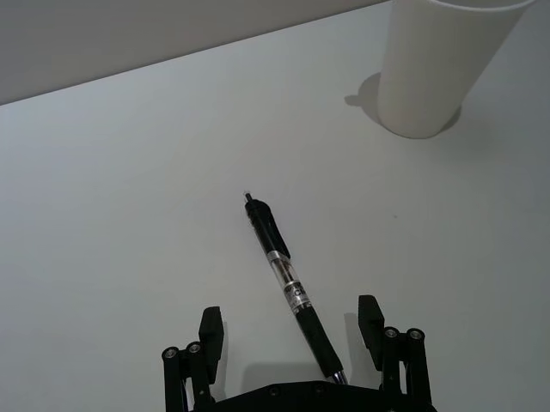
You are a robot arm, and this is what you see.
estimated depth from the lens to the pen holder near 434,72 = 9.4 in.
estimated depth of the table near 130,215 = 9.2 in.
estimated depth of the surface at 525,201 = 10.5 in.
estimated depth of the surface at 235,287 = 8.7 in.
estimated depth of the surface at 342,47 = 13.8 in.
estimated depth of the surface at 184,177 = 10.0 in.
